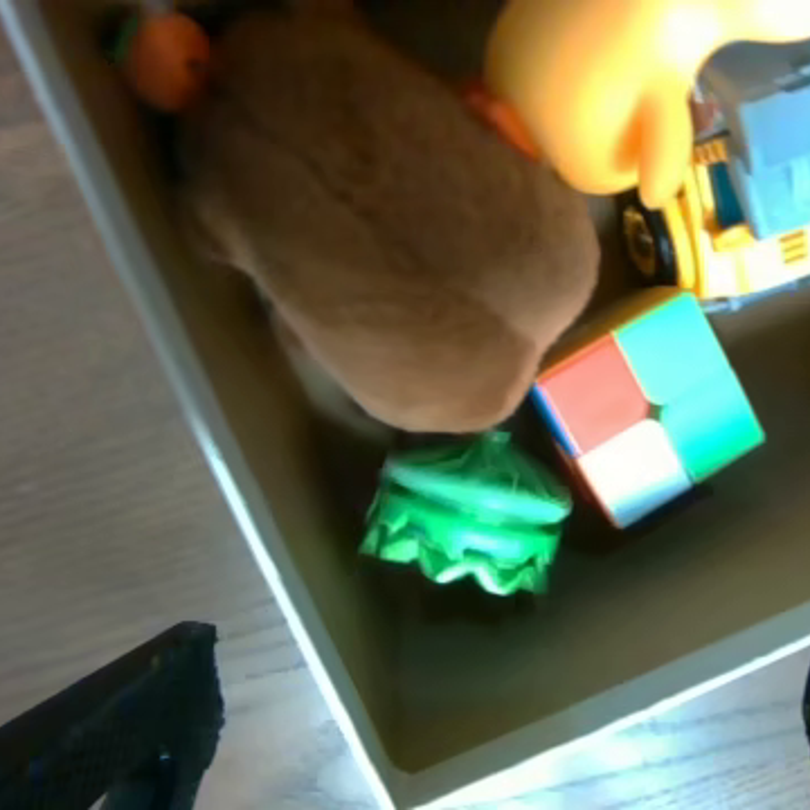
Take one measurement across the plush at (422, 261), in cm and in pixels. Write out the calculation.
Physical span ~ 9.4 cm
Edge pixels: (206, 92), (542, 355)
Span in pixels = sqrt((542 - 206)**2 + (355 - 92)**2) = 427 px
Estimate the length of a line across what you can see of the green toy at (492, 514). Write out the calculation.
Physical span ~ 5.2 cm
Edge pixels: (378, 478), (558, 535)
Span in pixels = sqrt((558 - 378)**2 + (535 - 478)**2) = 189 px
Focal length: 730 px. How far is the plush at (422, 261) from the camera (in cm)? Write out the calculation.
Distance from the camera = focal length * physical span / span in pixels = 730 * 9.4 / 427 = 16.1 cm
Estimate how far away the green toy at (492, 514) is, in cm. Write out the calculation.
Distance from the camera = focal length * physical span / span in pixels = 730 * 5.2 / 189 = 20.1 cm
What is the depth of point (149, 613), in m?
0.241
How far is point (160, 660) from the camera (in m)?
0.082
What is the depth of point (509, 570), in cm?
19.9
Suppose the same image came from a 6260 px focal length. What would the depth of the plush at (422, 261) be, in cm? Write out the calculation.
Distance from the camera = focal length * physical span / span in pixels = 6260 * 9.4 / 427 = 137.8 cm
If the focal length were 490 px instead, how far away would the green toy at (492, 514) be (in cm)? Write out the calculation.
Distance from the camera = focal length * physical span / span in pixels = 490 * 5.2 / 189 = 13.5 cm
